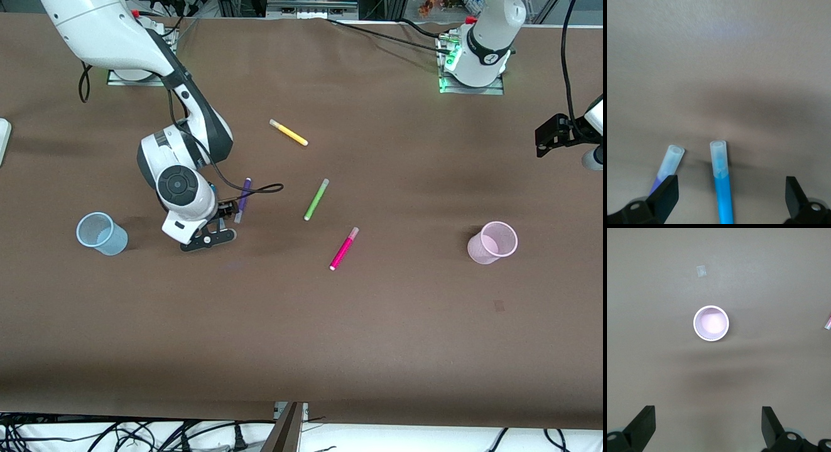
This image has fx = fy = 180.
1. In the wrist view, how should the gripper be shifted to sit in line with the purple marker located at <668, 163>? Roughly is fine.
6 cm left; 1 cm up
